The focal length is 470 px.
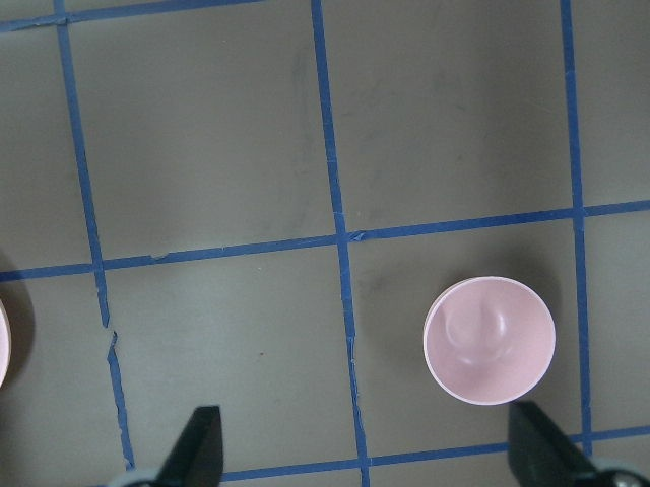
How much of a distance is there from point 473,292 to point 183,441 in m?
0.38

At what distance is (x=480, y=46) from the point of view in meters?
0.44

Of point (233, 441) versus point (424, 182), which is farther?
point (233, 441)

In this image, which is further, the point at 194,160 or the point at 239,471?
the point at 239,471

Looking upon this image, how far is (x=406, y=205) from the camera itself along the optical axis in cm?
45.7

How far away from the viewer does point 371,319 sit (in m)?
0.47

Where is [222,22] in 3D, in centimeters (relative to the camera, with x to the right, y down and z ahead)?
(-9.5, -20.6, 43.5)

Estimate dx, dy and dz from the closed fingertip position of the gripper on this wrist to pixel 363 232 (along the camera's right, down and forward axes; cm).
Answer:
(2.4, -7.0, 29.9)

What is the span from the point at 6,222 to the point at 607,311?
599mm

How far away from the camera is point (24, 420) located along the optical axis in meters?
0.48

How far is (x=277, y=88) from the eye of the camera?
44.2 centimetres

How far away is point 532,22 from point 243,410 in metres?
0.47

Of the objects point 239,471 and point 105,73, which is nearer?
point 105,73

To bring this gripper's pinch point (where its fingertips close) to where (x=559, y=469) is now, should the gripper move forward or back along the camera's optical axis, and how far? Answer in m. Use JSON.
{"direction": "back", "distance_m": 0.046}

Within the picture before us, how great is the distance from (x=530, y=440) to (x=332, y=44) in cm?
39.5

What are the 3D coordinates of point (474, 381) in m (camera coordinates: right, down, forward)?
(0.140, 0.129, 0.446)

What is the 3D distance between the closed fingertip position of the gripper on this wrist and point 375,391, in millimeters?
333

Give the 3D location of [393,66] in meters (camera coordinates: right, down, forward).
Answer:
(0.063, -0.167, 0.441)

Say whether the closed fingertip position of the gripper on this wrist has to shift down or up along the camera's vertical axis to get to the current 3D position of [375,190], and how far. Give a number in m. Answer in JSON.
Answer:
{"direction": "up", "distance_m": 0.111}

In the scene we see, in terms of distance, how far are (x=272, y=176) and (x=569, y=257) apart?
0.30 m

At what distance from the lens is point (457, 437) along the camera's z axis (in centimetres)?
48.6

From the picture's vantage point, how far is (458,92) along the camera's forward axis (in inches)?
17.49

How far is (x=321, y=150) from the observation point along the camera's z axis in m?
0.45

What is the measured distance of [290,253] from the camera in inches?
18.15

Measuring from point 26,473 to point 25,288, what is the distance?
0.643 feet
